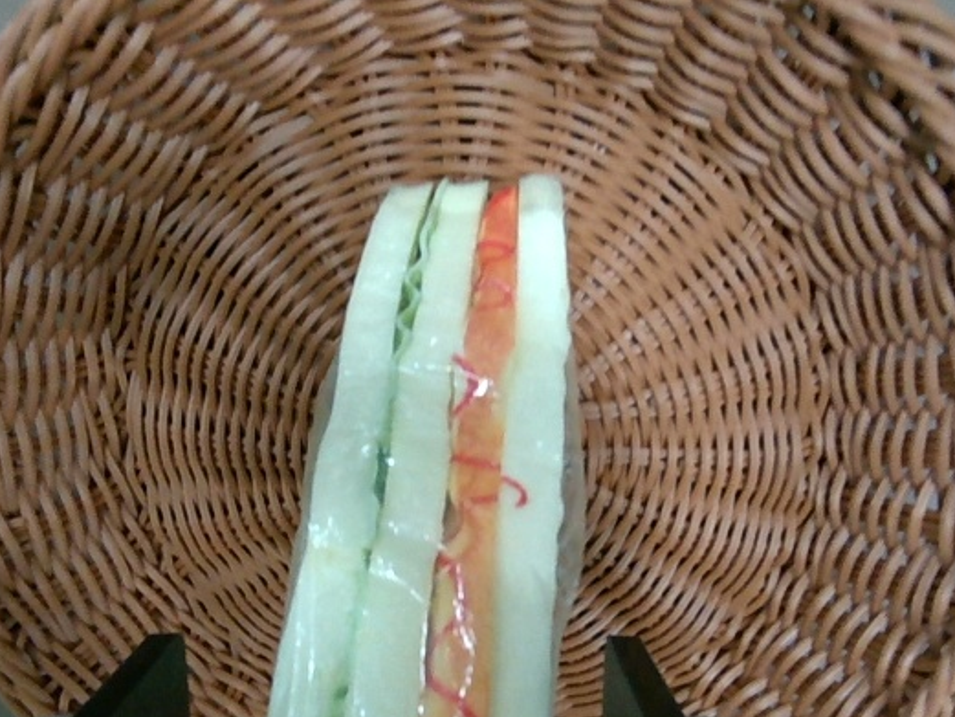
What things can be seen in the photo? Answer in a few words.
A sandwich, a wicker basket and black gripper tips.
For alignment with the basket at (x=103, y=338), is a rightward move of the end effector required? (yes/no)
No
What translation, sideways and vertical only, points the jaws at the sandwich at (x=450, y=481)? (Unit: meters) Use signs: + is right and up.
[0.01, 0.04]
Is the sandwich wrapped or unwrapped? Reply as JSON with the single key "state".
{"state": "wrapped"}
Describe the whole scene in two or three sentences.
The camera looks down into a round brown wicker basket. A sandwich with pale bread, a green layer and an orange-red layer lies inside, covered in shiny clear wrapping. Two black gripper tips show at the bottom edge of the view.
